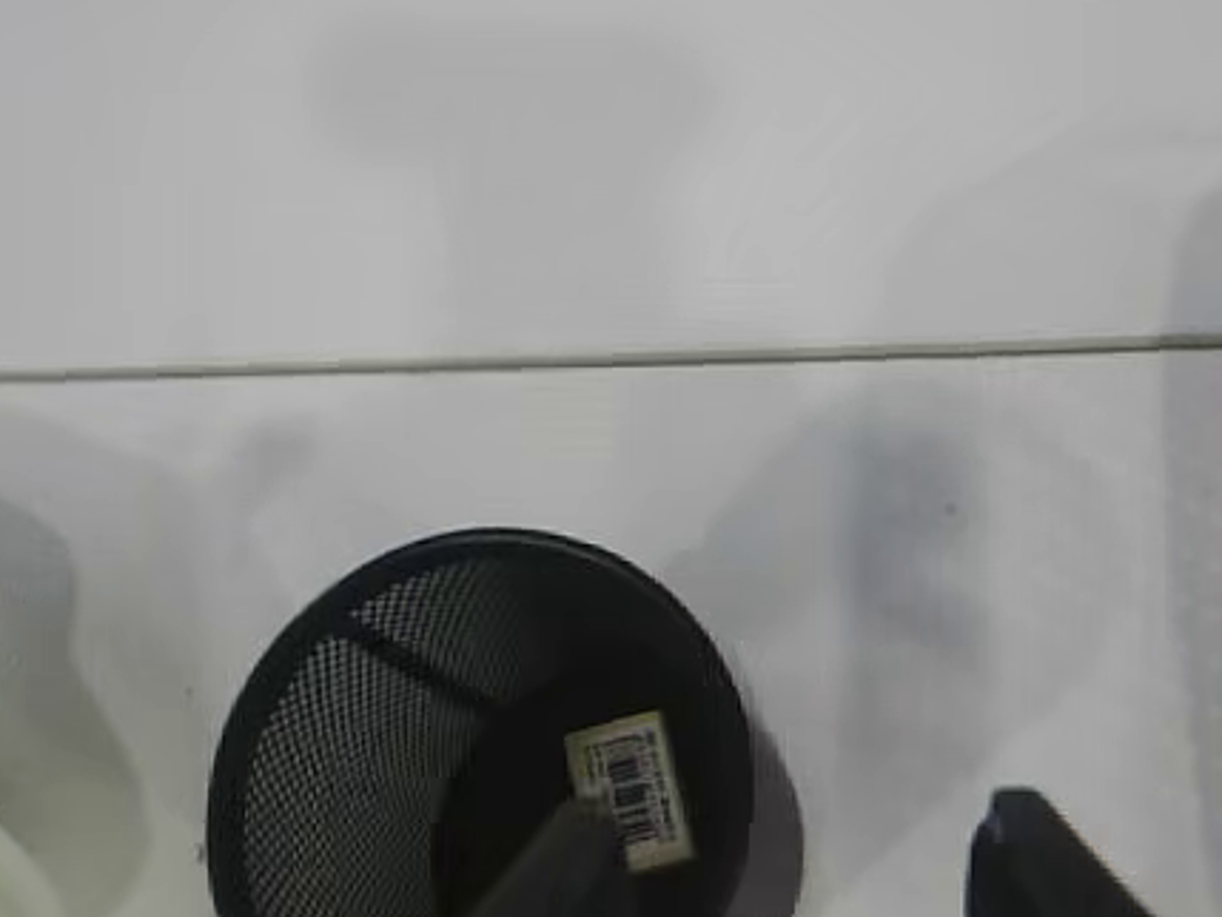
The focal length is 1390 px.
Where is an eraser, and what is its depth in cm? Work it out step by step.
Position in the image: (630, 781)
Opposite edges: (611, 720), (647, 873)
Apparent size = sqrt((647 - 611)**2 + (873 - 720)**2) = 157 px
Physical size ~ 3.3 cm
Depth = focal length * physical size / apparent size = 1390 * 3.3 / 157 = 29.2 cm
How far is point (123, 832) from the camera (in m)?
0.317
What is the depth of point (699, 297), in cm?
34.2
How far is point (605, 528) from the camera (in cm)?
32.8
